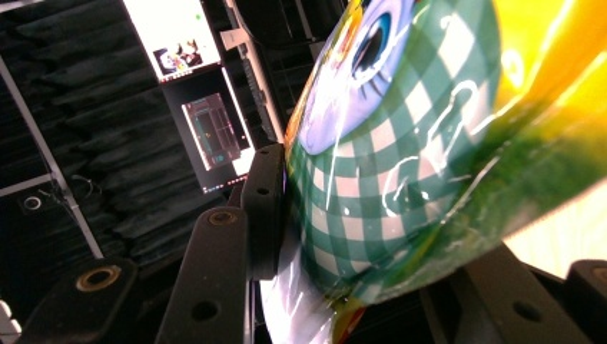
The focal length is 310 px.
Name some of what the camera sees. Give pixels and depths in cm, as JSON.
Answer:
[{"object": "pouch", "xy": [400, 178], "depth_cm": 5.7}]

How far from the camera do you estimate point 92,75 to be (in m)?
1.745

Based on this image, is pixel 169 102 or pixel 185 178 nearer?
pixel 169 102

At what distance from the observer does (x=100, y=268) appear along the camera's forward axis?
62 millimetres

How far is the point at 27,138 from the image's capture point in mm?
1730

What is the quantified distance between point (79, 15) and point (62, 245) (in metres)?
1.337

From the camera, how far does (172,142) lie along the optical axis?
1868mm

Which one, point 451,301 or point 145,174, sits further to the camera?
point 145,174

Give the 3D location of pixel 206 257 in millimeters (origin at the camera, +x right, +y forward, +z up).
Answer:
(-19, 63, -17)

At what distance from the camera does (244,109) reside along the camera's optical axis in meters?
1.589

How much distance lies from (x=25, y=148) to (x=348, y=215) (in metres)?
2.297

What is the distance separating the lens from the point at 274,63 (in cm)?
165.6

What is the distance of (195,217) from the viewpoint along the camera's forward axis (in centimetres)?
198.0

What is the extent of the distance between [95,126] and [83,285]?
6.936 feet

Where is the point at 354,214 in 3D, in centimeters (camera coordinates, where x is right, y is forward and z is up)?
(1.1, 6.5, -0.9)

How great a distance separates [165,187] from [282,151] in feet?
6.544

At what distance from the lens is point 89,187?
185.0cm

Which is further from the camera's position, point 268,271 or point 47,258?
point 47,258
